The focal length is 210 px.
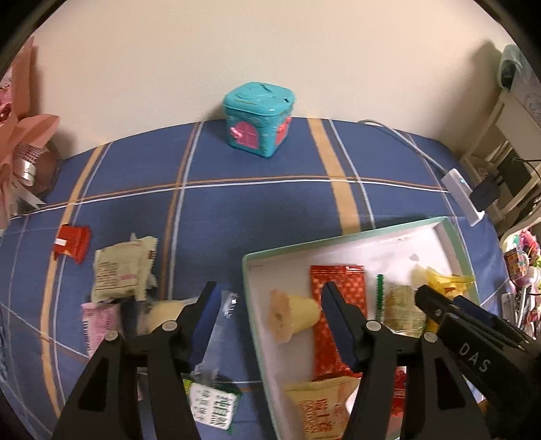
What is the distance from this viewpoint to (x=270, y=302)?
17.7 cm

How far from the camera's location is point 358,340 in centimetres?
6.8

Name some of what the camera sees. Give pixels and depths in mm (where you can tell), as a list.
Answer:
- red packet [354, 287]: 193 mm
- teal toy box [258, 118]: 222 mm
- pink bouquet [20, 145]
- yellow jelly cup [294, 314]: 152 mm
- beige packet [118, 274]: 151 mm

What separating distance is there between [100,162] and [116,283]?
0.927ft

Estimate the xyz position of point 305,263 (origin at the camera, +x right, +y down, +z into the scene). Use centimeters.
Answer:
(3.7, 3.2, 20.8)

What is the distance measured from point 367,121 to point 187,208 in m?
0.37

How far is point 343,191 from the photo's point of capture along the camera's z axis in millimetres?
258

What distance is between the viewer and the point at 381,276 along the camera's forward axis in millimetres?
191

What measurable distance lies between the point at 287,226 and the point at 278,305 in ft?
0.31

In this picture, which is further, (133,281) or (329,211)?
(329,211)

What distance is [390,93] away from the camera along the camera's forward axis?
286 mm

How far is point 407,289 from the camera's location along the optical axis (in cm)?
17.8

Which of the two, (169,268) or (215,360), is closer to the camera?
(215,360)

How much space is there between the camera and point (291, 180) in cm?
26.1

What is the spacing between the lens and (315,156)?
0.29 meters

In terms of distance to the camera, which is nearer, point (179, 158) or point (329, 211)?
point (329, 211)

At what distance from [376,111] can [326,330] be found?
1.325 feet

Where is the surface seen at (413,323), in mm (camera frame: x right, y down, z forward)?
(147, 93, 160)
